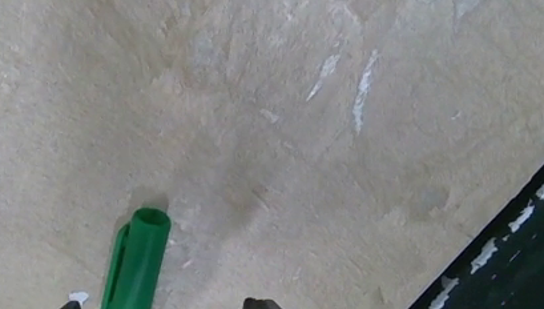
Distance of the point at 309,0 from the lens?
14.4 cm

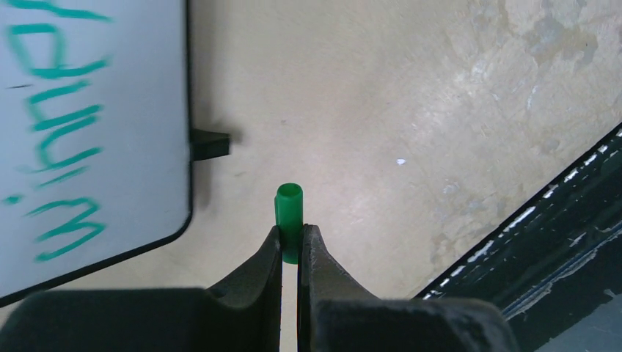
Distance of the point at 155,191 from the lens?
20.4 cm

